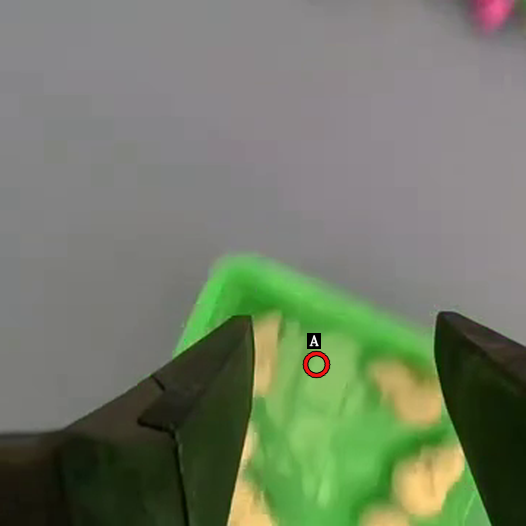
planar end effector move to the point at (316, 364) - 0.003 m left, then 0.050 m down
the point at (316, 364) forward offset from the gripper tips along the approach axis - 0.069 m
